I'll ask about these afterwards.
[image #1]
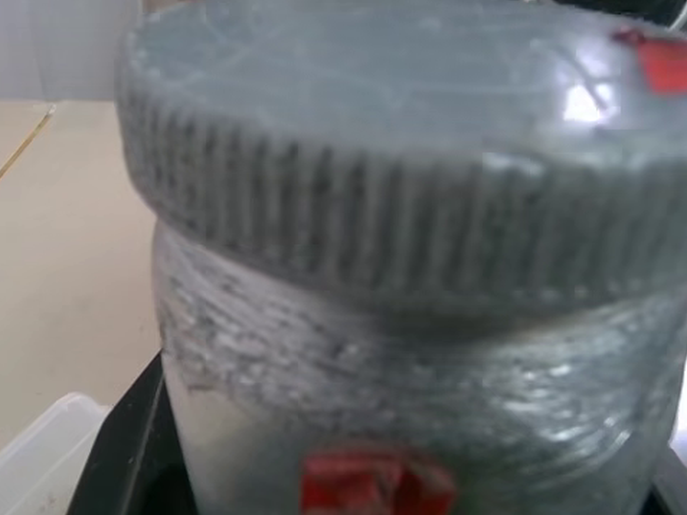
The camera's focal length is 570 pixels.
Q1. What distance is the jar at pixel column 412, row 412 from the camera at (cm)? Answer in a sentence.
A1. It's 5.4 centimeters away.

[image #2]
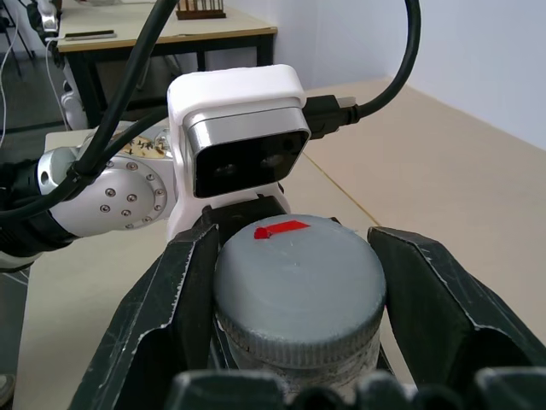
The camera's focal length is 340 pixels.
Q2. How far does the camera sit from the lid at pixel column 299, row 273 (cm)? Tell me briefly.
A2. Depth: 8.9 centimeters.

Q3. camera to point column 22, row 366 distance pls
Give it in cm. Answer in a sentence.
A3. I'd say 27.3 centimeters.

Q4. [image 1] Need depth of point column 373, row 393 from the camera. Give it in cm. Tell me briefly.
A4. Roughly 5.4 centimeters.

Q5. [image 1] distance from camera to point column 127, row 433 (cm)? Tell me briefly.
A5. Close to 6.4 centimeters.

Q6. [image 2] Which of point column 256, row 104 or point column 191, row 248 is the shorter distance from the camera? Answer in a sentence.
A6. That's point column 191, row 248.

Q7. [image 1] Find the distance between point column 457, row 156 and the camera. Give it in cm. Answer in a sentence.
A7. That's 4.6 centimeters.

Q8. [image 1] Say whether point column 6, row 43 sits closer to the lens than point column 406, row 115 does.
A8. Nope.

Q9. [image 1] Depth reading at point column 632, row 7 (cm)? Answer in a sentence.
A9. It's roughly 24.0 centimeters from the lens.

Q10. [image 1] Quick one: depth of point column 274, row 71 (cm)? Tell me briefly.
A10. About 5.7 centimeters.

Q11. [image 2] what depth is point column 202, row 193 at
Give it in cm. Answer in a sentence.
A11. The depth is 13.9 centimeters.

